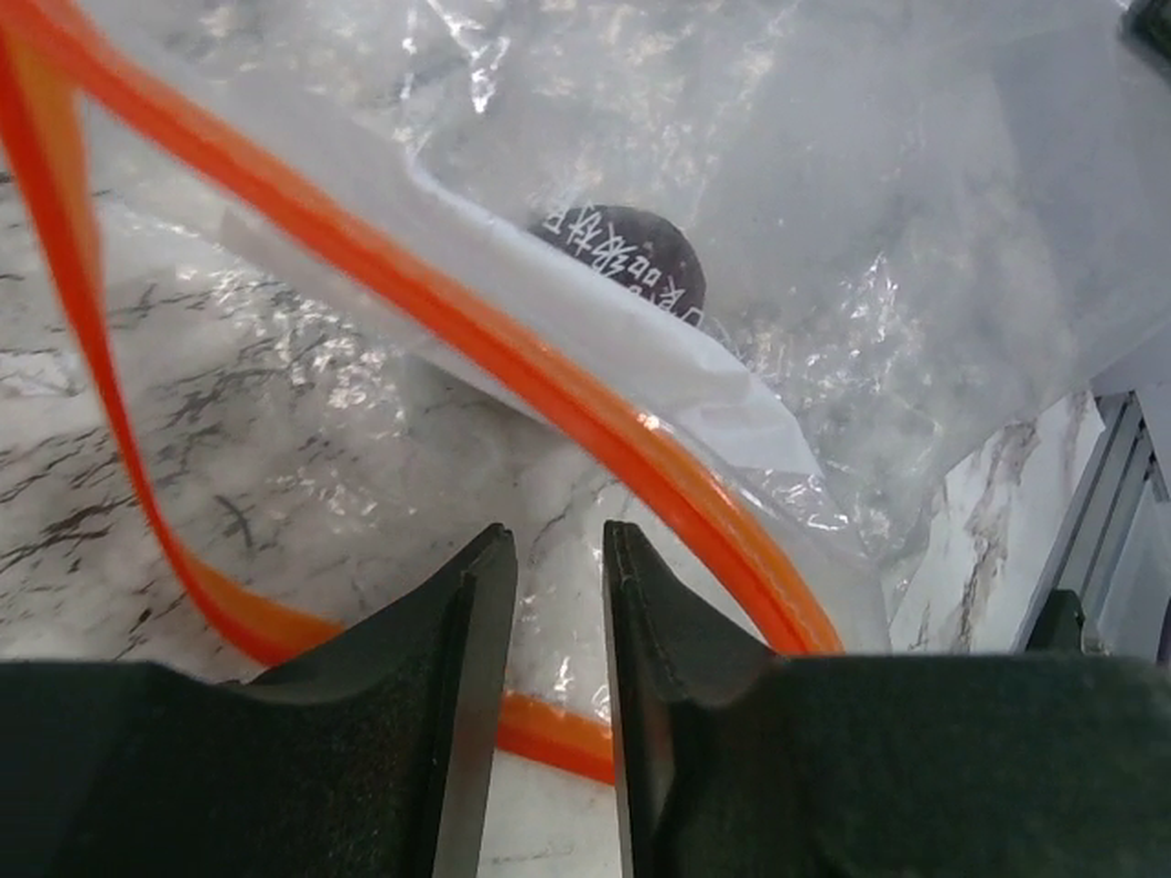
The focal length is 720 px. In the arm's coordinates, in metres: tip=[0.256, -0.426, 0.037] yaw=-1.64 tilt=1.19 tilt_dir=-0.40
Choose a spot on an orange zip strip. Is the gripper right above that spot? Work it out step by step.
Orange zip strip: at (677, 485)
Where the gripper would land: (557, 537)
Offset right in the image ≈ -0.005 m (as if seen from straight overhead; perspective puts the point's pixel right of the landing spot)
Offset up in the image ≈ 0.006 m
Image right, in the arm's axes = (cos(yaw), sin(yaw)) = (cos(-1.64), sin(-1.64)) = (-0.069, -0.998)
Image up, in the arm's axes = (-sin(yaw), cos(yaw)) = (0.998, -0.069)
Move = offset right * image right + offset up * image up = -0.005 * (-0.069, -0.998) + 0.006 * (0.998, -0.069) = (0.006, 0.005) m
Target = tip + move = (0.256, -0.426) + (0.006, 0.005) = (0.262, -0.421) m
Length of the move = sqrt(0.006^2 + 0.005^2) = 0.008 m
Lined up (within 0.02 m)? 0.008 < 0.02, so yes
